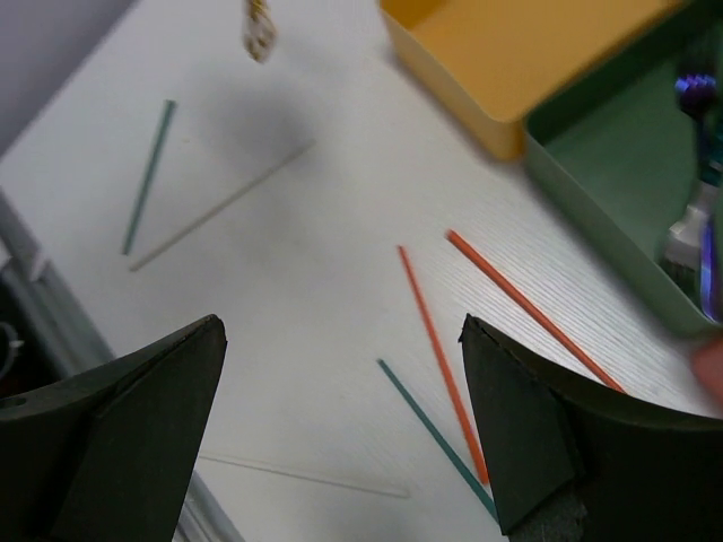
The depth of the point at 548,332 is 31.7 centimeters.
The point at 491,64 sits deeper in the scene than the point at 478,522, by 9.4 centimeters.
Between the point at 696,246 and the point at 327,85, the one more in the foreground is the point at 696,246.
Relative to the camera, the point at 456,343 sits at a depth of 33.5 centimeters.
From where the picture was taken, the point at 294,174 is about 42.9 centimeters away.
A string stretched from the point at 456,343 to the point at 491,64 would measure 25.0 centimeters.
Straight-line distance, the point at 696,246 to the point at 327,85: 35.0 centimeters.
